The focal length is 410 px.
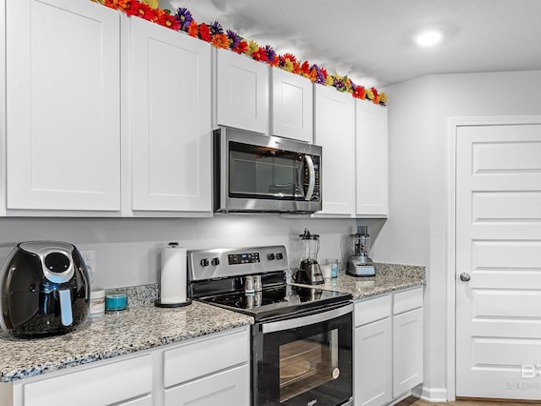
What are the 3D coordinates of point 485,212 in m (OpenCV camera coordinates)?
(1.59, 0.07, 3.03)

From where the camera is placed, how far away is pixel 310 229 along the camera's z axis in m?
3.13

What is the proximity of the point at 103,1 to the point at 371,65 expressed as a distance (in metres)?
1.84

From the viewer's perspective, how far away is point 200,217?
2.23 meters

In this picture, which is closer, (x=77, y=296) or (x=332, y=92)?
(x=77, y=296)

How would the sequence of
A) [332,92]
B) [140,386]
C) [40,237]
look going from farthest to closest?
1. [332,92]
2. [40,237]
3. [140,386]

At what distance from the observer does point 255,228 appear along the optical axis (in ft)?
9.03

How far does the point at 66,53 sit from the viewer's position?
65.9 inches

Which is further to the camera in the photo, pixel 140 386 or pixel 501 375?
pixel 501 375

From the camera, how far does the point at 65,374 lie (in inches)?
54.0

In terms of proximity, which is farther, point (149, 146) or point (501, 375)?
point (501, 375)

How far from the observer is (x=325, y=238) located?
10.7 ft

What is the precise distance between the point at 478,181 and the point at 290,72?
1627 mm

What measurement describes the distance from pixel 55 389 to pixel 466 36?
106 inches

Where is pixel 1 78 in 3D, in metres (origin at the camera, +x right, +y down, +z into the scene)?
(-0.97, -0.45, 1.52)

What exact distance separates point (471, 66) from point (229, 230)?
2.09 m

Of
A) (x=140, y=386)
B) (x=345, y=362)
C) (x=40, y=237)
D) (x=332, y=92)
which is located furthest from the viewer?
(x=332, y=92)

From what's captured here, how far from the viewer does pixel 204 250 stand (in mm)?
2396

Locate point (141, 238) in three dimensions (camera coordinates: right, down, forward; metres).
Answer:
(-0.68, 0.19, 2.20)

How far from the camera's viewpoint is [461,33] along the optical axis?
240 cm

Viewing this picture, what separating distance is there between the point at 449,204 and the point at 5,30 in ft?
9.33

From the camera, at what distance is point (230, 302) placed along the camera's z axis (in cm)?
222

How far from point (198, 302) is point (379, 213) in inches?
66.2
